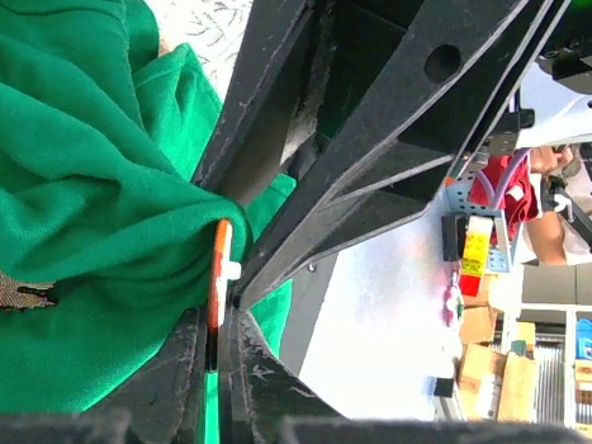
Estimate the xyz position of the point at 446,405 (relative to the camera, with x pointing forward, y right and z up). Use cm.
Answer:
(79.4, 21.2, -26.2)

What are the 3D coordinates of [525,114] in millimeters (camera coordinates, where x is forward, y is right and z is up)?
(405, 158, 74)

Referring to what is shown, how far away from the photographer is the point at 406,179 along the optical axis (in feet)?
0.590

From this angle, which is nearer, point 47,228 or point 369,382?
point 47,228

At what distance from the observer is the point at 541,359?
13.782ft

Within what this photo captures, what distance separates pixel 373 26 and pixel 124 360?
11.9 cm

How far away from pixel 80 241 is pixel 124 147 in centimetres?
3.1

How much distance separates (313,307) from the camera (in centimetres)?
43.7

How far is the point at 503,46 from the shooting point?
143 millimetres

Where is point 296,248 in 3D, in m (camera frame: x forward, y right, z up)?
(0.151, -0.001, -0.007)

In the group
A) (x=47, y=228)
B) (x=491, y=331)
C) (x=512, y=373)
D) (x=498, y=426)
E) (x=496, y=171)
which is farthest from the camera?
(x=491, y=331)

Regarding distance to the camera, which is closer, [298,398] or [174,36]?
[298,398]

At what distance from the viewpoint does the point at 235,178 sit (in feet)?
0.508

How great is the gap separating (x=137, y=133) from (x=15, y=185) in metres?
0.038

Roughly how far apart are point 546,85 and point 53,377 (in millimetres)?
380

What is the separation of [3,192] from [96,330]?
4.6cm

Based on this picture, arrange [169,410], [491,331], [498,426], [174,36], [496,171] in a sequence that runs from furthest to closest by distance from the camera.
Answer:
[491,331] > [496,171] > [174,36] > [169,410] > [498,426]

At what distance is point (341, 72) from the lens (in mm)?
178

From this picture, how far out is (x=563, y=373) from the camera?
4.030m

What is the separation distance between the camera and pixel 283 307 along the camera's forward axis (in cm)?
35.8

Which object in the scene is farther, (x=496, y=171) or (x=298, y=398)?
(x=496, y=171)

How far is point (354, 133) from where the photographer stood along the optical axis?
0.451 feet

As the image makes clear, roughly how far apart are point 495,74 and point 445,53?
2.4cm
